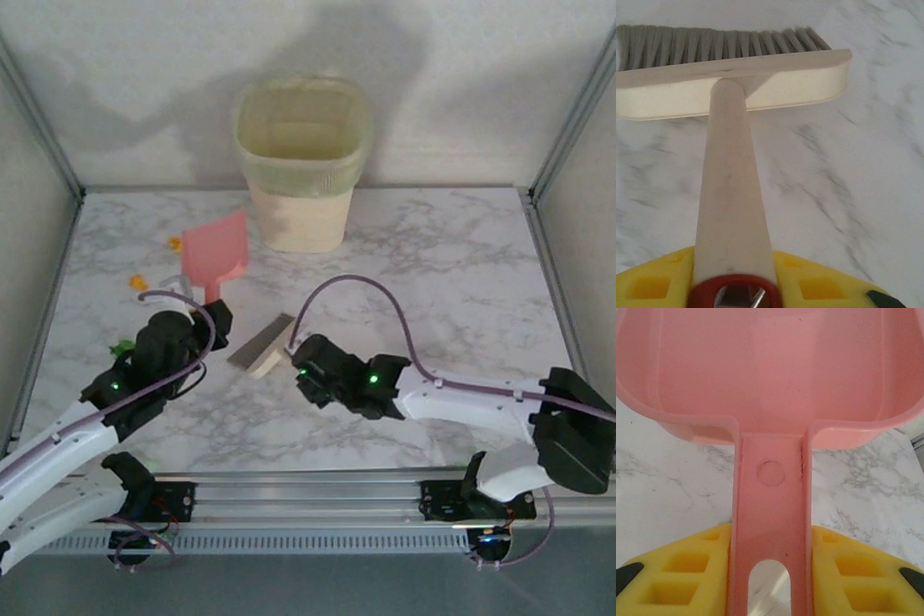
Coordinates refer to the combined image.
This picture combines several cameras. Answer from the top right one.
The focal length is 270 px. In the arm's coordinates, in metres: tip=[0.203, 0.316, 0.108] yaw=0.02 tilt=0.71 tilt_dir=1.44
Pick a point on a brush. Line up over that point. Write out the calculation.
Brush: pixel (728, 81)
Going straight down, the gripper lands at: (736, 263)
Offset right in the picture ≈ 0.000 m
Offset up in the picture ≈ 0.093 m
Picture right, in the arm's axes = (cos(yaw), sin(yaw)) = (cos(0.02), sin(0.02)) = (1.000, 0.020)
Picture up, in the arm's axes = (-sin(yaw), cos(yaw)) = (-0.020, 1.000)
Move = offset right × picture right + offset up × picture up = 0.000 × (1.000, 0.020) + 0.093 × (-0.020, 1.000) = (-0.002, 0.093) m
New position = tip + move = (0.203, 0.316) + (-0.002, 0.093) = (0.201, 0.409) m
Distance to move = √((-0.002)² + 0.093²) = 0.093 m
Lined up before moving (within 0.02 m)? 0.093 ≥ 0.02, so no
